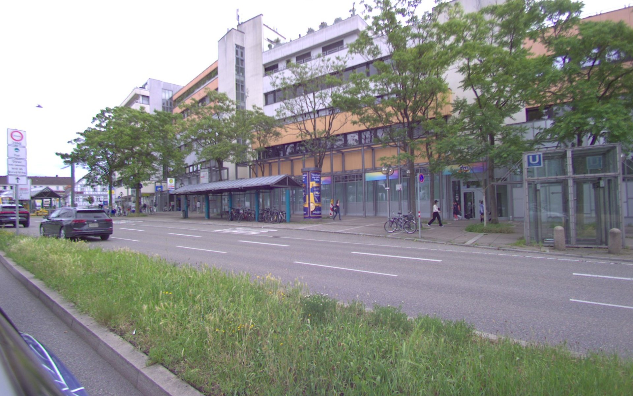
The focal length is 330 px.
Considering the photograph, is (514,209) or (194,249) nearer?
(194,249)

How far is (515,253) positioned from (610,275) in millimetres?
3926

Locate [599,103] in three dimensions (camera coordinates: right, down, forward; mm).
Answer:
(11206, -3528, 12795)

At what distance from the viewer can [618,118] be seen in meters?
12.2

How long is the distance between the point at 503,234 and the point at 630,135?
6289 mm

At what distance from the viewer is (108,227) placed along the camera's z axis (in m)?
13.6

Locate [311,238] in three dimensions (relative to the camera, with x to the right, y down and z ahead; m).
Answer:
(-0.02, 2.10, 17.08)

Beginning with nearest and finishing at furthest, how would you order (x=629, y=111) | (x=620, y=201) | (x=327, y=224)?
(x=620, y=201) → (x=629, y=111) → (x=327, y=224)

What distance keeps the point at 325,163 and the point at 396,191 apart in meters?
9.69

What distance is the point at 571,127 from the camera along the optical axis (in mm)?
13191

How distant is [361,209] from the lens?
32.6 meters

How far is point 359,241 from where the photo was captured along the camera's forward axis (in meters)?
15.5

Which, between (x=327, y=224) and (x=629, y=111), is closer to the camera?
(x=629, y=111)

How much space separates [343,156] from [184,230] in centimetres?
1755

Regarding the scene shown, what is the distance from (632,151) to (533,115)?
19186 millimetres

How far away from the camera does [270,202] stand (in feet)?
128

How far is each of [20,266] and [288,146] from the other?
35.9 metres

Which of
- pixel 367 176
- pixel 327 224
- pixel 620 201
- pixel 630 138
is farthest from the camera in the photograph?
pixel 367 176

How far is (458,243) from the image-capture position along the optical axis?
13.7m

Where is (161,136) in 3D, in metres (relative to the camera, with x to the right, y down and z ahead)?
(-17.36, -6.82, 38.10)

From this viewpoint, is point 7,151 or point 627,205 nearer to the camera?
point 627,205

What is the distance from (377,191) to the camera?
31.6 meters

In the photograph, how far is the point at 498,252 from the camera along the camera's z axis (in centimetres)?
1169
